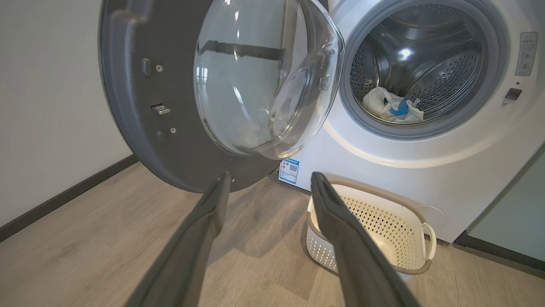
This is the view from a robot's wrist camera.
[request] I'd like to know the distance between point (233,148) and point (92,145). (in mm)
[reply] 779 mm
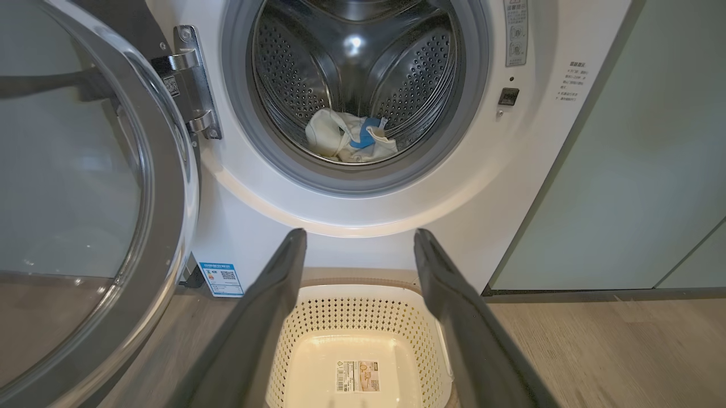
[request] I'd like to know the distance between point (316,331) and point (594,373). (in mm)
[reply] 578 mm
